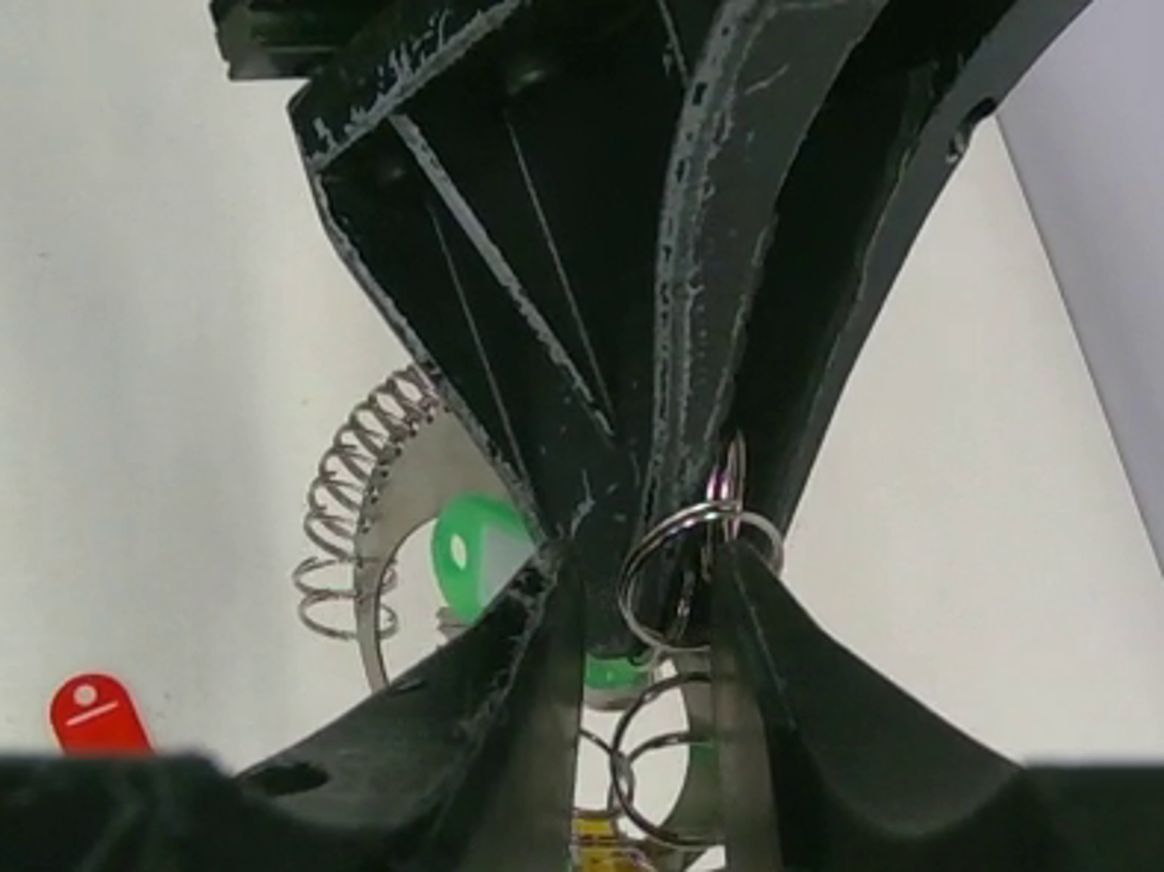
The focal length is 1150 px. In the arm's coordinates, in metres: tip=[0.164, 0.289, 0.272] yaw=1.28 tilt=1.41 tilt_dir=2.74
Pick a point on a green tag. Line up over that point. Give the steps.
Green tag: at (484, 552)
Where the gripper would land: (647, 562)
Error right in the picture ≈ -0.003 m
Error up in the picture ≈ 0.016 m
Picture right, in the arm's axes = (cos(yaw), sin(yaw)) = (cos(1.28), sin(1.28)) = (0.287, 0.958)
Picture up, in the arm's axes = (-sin(yaw), cos(yaw)) = (-0.958, 0.287)
Move = error right · picture right + error up · picture up = -0.003 · (0.287, 0.958) + 0.016 · (-0.958, 0.287) = (-0.016, 0.002) m
New position = tip + move = (0.164, 0.289) + (-0.016, 0.002) = (0.148, 0.291) m
Length of the move = √((-0.016)² + 0.002²) = 0.016 m
Lined up before moving (within 0.02 m)? 0.016 < 0.02, so yes
